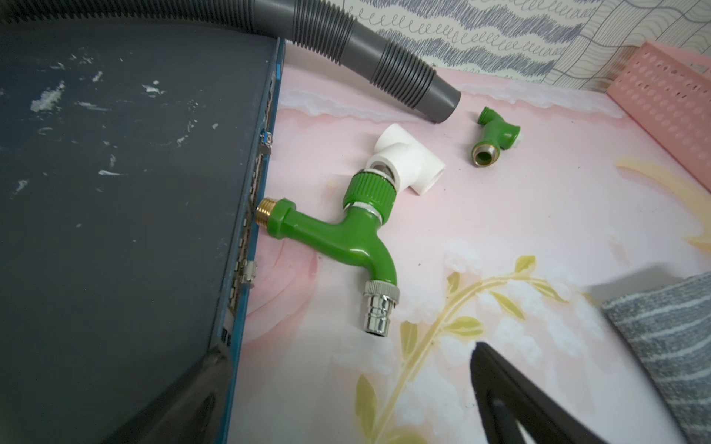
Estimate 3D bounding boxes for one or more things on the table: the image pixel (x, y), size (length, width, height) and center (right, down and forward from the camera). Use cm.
1. green faucet: [369, 199], [11.2, 8.3, 3.7], [-0.3, 0.5, 18.2] cm

